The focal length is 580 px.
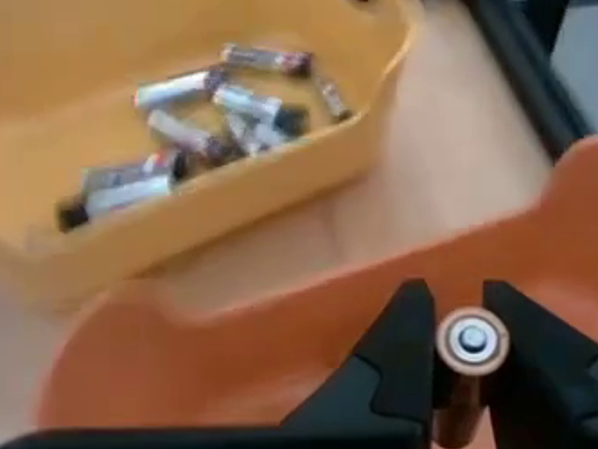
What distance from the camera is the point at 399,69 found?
0.221m

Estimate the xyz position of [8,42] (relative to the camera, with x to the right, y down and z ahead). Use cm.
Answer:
(-13.2, -8.4, 29.2)

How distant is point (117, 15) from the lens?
304 mm

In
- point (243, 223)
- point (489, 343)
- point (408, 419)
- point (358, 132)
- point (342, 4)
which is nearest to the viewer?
point (408, 419)

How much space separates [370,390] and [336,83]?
251 millimetres

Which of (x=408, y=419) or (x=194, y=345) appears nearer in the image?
(x=408, y=419)

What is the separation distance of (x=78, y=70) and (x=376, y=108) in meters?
0.164

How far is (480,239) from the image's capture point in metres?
0.190

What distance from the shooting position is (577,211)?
0.192 metres

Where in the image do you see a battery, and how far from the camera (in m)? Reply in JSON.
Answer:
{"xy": [471, 342], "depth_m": 0.082}

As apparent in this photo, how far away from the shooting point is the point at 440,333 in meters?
0.084

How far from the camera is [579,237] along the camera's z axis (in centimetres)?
19.9

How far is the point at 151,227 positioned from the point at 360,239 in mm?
84

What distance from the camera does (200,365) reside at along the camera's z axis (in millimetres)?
197

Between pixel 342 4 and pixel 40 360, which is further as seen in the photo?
pixel 342 4

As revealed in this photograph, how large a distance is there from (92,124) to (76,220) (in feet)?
0.211

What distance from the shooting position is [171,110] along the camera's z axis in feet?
0.957

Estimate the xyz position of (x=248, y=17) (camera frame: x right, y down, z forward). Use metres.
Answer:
(-0.027, -0.115, 0.328)
